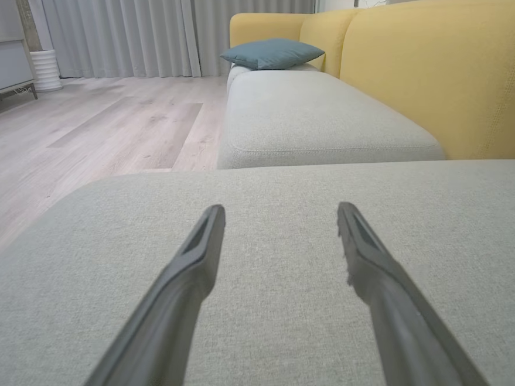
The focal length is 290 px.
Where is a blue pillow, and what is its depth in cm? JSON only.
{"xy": [270, 53], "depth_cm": 162.4}
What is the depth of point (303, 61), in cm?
172.8
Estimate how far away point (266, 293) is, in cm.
24.8
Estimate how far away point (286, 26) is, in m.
2.599
